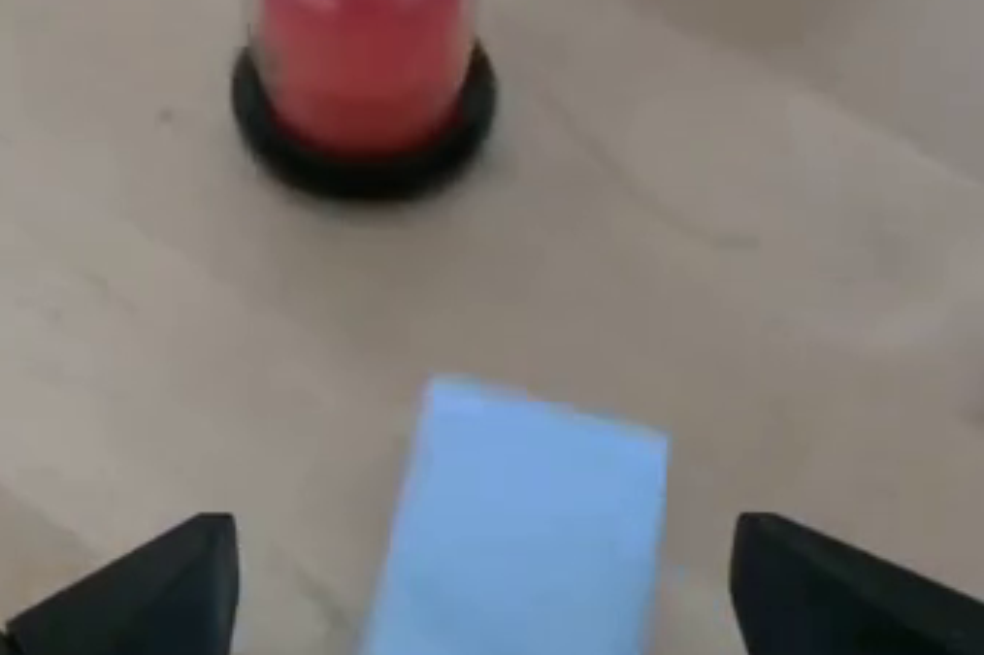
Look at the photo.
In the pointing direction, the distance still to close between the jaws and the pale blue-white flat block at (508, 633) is 0.2 inches.
